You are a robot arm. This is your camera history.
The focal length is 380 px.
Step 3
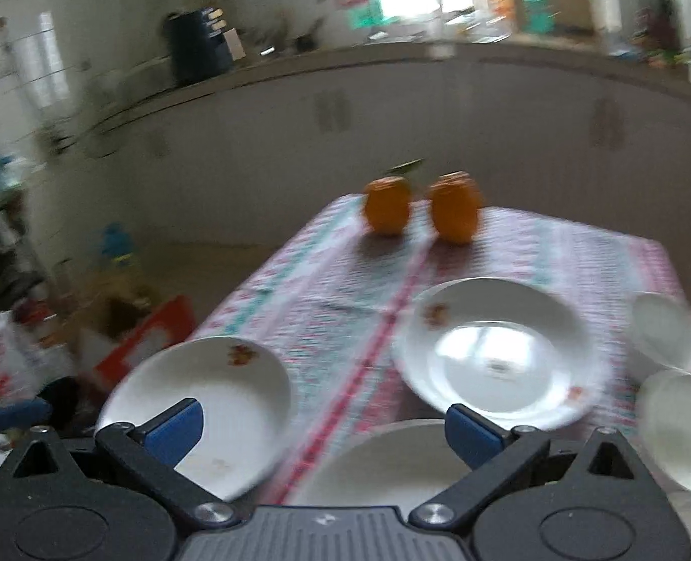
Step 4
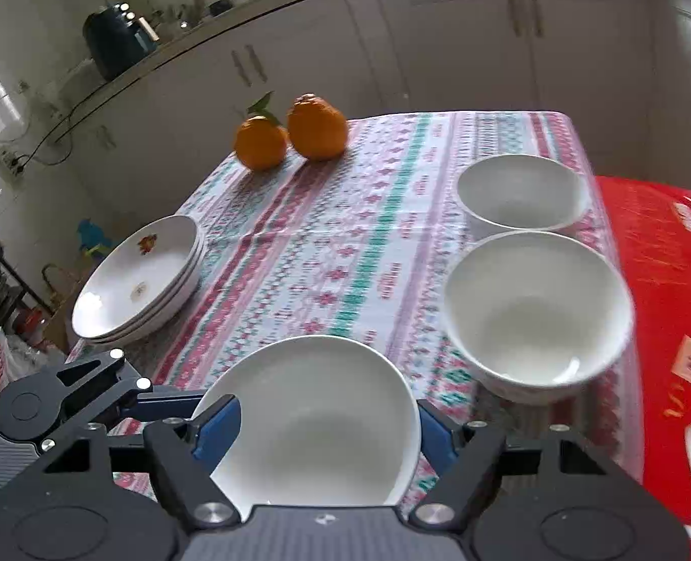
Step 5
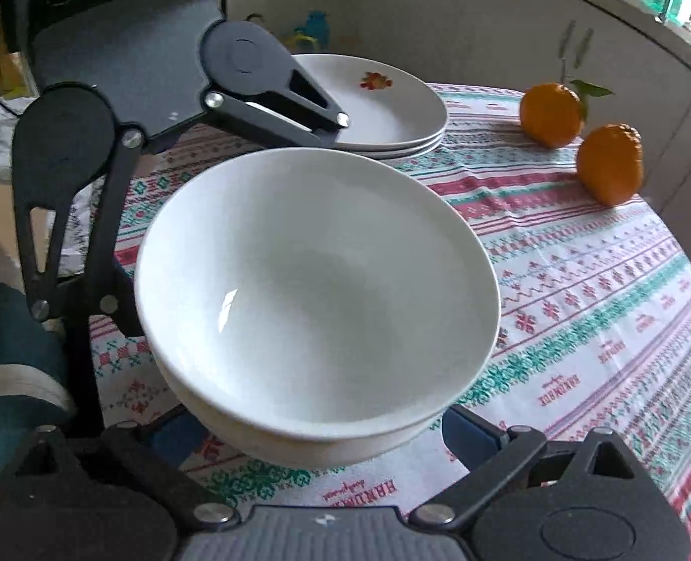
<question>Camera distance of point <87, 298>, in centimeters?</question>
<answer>11.5 cm</answer>
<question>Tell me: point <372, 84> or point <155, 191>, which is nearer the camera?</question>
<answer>point <155, 191></answer>
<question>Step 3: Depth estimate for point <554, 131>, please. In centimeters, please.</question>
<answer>87.3 cm</answer>
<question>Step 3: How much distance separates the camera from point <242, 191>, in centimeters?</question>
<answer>140.3 cm</answer>
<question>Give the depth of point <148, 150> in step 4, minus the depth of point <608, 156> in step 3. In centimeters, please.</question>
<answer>56.4 cm</answer>
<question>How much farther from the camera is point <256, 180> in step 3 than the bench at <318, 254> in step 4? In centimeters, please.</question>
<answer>99.6 cm</answer>
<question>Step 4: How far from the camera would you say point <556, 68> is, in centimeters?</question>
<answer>79.8 cm</answer>
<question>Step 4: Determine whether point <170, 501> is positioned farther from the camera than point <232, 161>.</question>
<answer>no</answer>
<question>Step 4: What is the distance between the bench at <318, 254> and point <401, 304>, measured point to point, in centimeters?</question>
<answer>10.7 cm</answer>
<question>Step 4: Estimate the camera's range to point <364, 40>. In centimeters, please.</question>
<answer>91.6 cm</answer>
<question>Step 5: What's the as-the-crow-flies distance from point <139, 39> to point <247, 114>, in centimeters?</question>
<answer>6.0 cm</answer>
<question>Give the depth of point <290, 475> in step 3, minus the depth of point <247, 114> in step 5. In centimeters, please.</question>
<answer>10.0 cm</answer>
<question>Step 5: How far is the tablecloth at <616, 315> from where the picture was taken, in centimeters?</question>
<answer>24.6 cm</answer>
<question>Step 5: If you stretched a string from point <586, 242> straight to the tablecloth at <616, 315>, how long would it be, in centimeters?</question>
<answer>7.8 cm</answer>
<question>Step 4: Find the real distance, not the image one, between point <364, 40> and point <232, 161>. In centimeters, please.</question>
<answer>62.4 cm</answer>
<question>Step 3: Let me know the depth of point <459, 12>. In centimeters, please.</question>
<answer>115.5 cm</answer>
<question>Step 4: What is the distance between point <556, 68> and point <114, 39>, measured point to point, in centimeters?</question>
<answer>150.7 cm</answer>
